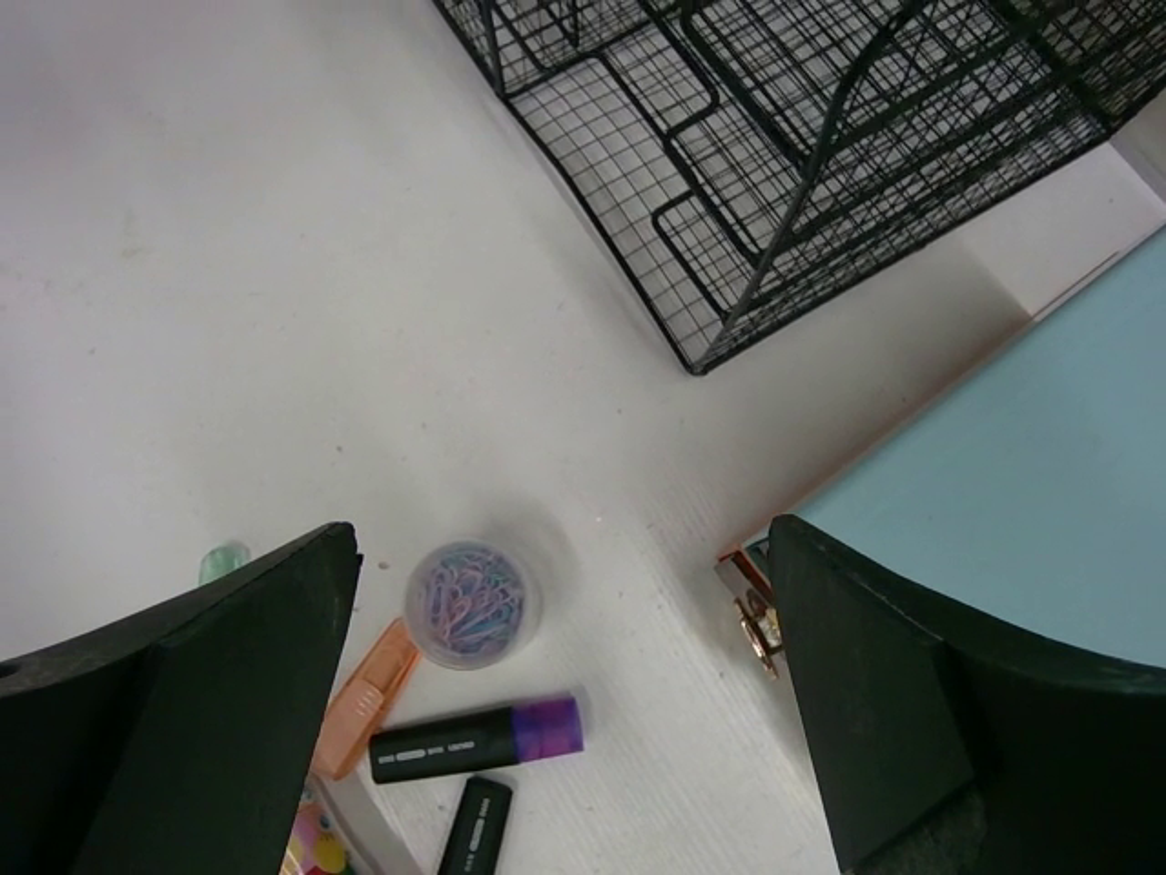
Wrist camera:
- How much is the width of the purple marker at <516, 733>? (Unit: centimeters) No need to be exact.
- Maybe 3 centimeters.
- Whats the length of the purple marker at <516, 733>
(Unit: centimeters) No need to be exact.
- It comes to about 10 centimeters.
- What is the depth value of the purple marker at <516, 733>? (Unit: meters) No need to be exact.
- Approximately 0.35 meters.
